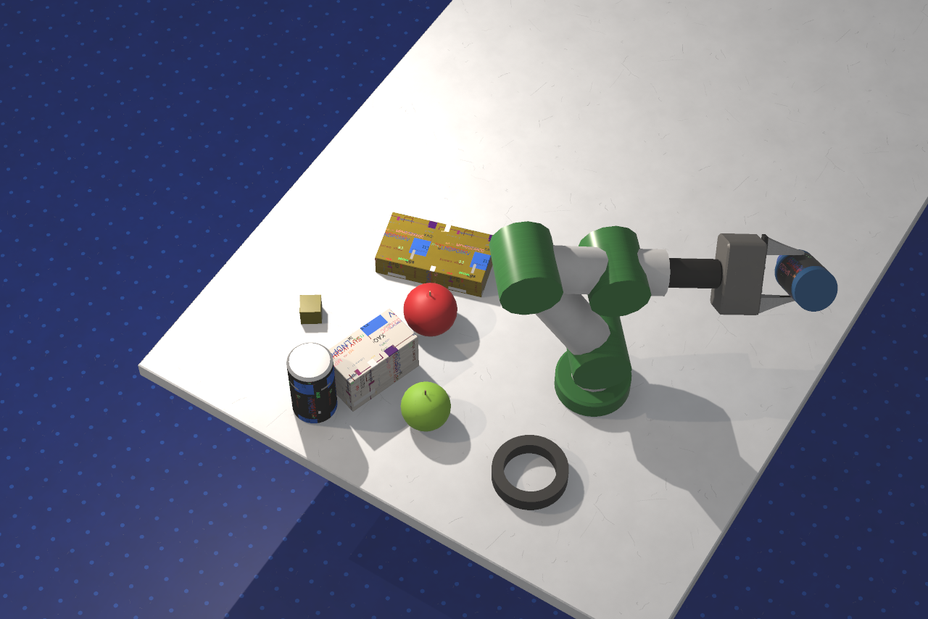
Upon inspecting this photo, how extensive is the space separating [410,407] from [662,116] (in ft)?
2.358

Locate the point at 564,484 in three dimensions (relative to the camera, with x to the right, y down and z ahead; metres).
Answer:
(0.142, 0.247, 2.659)

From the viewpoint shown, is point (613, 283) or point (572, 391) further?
point (572, 391)

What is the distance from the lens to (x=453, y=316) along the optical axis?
279.5 cm

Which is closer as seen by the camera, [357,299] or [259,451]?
[357,299]

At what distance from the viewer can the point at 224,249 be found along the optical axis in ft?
12.302

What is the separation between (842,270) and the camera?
2902mm

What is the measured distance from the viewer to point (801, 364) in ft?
9.196

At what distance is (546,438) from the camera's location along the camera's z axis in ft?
8.864

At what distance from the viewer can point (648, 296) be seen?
100.57 inches

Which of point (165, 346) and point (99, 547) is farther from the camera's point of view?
point (99, 547)

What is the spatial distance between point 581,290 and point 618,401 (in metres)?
0.269

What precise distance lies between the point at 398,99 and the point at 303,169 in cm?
80.2

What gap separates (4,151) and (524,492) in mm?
1718

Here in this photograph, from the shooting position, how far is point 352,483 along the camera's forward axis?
268.7cm

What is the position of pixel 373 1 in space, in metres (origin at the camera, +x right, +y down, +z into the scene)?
(-0.200, -0.675, 4.135)

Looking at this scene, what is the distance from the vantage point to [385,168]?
9.891 ft
